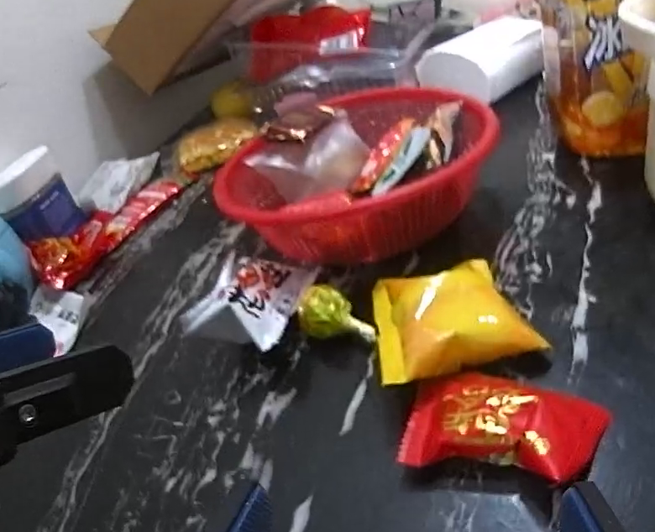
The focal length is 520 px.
The camera is separated from the red packet at (503, 425) by 0.174 m.
The camera is separated from the point at (44, 348) by 0.188 m.
The camera is separated from the point at (242, 435) by 0.238 m.
The camera is separated from the point at (146, 164) by 0.514 m.
The camera is separated from the point at (404, 263) by 0.303 m.
The camera is separated from the point at (71, 133) by 0.544 m.
